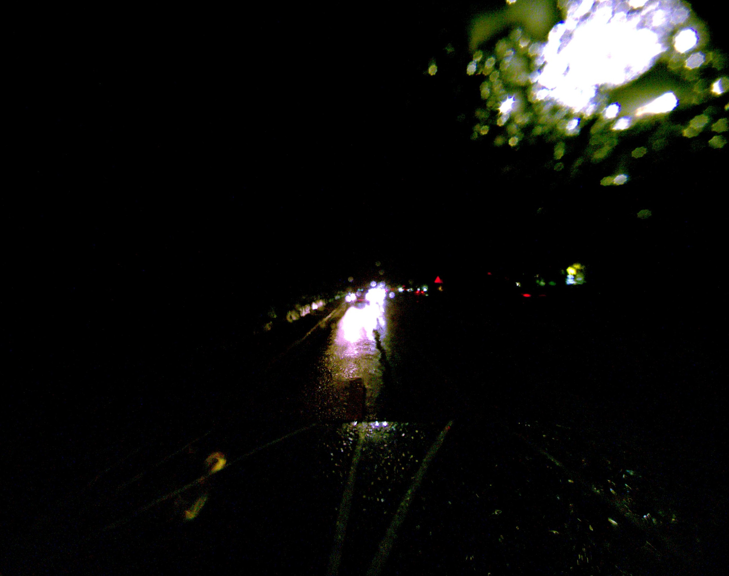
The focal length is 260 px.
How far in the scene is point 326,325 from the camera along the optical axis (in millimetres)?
11699

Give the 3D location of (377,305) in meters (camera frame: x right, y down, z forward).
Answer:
(1.03, 1.34, 22.80)

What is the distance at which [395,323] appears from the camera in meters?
11.6

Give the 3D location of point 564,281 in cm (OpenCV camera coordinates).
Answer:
(4898, -238, 6308)

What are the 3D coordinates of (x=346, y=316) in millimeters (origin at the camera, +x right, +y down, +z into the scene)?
(-1167, 1514, 15161)

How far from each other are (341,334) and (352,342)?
1572mm

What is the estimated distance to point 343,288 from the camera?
4043 centimetres

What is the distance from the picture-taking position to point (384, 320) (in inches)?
513

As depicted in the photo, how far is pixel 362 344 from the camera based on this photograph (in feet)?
25.3

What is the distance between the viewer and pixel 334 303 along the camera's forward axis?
22994 millimetres

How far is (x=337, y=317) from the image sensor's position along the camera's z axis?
1482 centimetres

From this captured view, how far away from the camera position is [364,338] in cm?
856

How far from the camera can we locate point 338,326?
11476 millimetres

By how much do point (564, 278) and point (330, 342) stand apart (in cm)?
7483

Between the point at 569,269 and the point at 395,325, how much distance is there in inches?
3098
